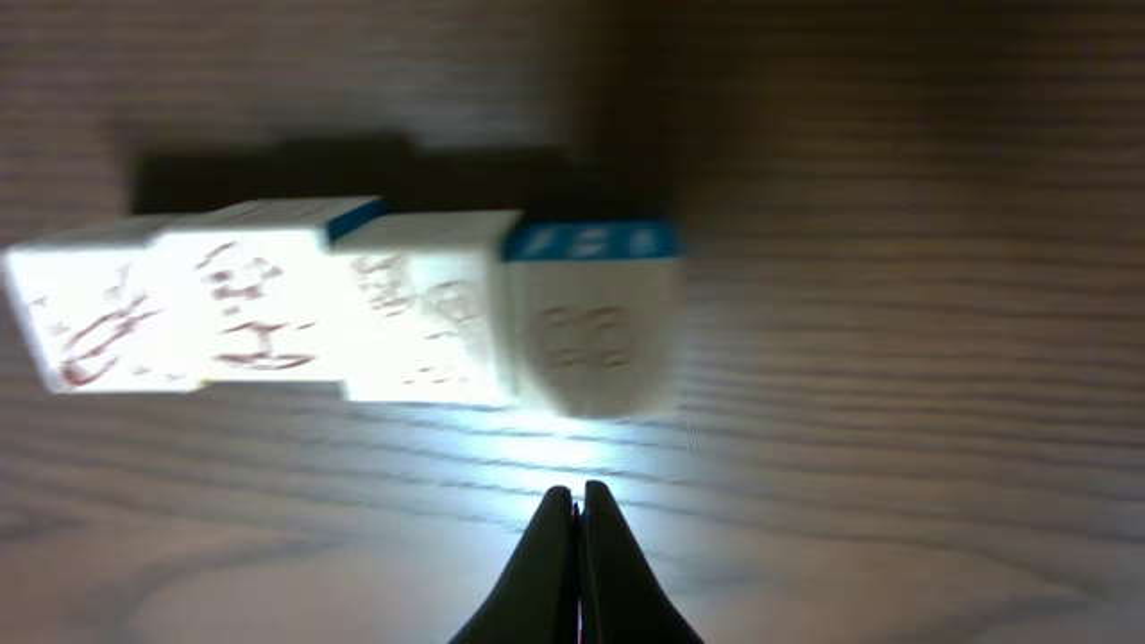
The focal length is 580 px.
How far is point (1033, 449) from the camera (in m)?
0.13
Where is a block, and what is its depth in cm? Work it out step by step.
Location: (594, 279)
Opposite edges: (514, 318), (675, 318)
Span in the image = 675 - 514 = 161 px
Real span ~ 2.8 cm
Depth = focal length * real span / span in the image = 580 * 2.8 / 161 = 10.1 cm
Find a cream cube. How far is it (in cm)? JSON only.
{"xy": [90, 296], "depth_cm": 10.4}
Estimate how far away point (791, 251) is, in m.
0.12
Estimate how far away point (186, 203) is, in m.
0.13
